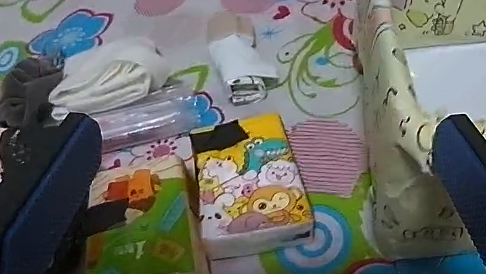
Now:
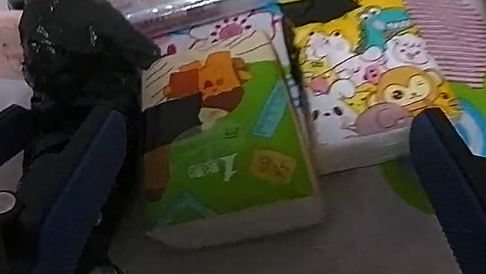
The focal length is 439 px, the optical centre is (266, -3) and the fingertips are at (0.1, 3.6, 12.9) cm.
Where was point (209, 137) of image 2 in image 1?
[129, 228]
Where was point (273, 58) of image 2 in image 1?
[181, 175]
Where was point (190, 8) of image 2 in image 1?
[129, 133]
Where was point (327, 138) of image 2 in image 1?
[207, 234]
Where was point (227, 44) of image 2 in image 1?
[151, 163]
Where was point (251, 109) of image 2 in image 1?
[158, 211]
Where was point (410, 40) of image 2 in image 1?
[281, 165]
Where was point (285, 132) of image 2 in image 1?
[180, 228]
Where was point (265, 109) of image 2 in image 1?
[168, 212]
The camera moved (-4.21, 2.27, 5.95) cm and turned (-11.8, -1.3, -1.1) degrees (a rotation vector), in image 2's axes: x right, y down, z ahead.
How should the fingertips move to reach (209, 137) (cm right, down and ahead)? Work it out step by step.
In image 1: (129, 228)
Lens distortion: too large to triangulate
Estimated depth ~ 13.6 cm
Right of the camera ~ -1.9 cm
Down from the camera ~ 4.5 cm
From the fingertips = (right, down, depth) - fingertips = (-1.9, 4.5, 13.6) - (0.1, 3.6, 12.9) = (-2.0, 0.9, 0.7) cm
Between the fingers? maybe
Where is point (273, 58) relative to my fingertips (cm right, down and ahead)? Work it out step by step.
In image 1: (181, 175)
Lens distortion: too large to triangulate
Estimated depth ~ 15.9 cm
Right of the camera = (x - centre x) * depth / focal length = (273 - 266) * 15.9 / 439 = 0.3 cm
Down from the camera = (y - centre y) * depth / focal length = (58 - (-3)) * 15.9 / 439 = 2.2 cm
From the fingertips = (right, down, depth) - fingertips = (0.3, 2.2, 15.9) - (0.1, 3.6, 12.9) = (0.2, -1.4, 3.0) cm
Between the fingers? no
